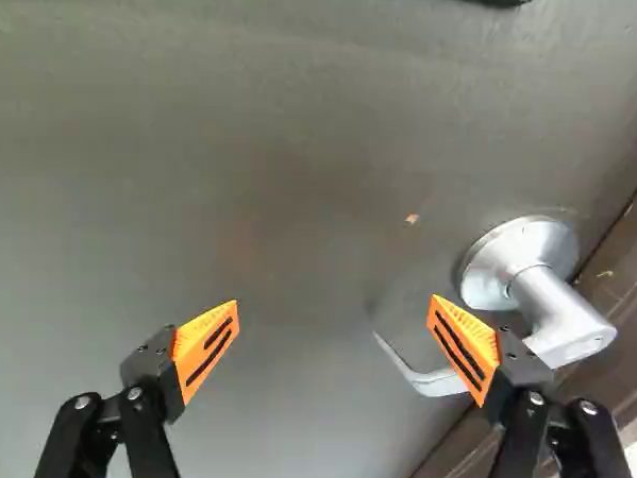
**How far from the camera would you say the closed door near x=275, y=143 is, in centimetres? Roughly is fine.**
14 cm

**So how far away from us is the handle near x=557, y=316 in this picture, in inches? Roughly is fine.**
5 in

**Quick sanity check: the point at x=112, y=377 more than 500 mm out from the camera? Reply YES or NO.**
NO

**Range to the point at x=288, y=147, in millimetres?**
140 mm

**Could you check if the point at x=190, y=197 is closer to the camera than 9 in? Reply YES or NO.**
YES

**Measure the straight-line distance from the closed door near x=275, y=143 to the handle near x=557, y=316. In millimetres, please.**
184 mm

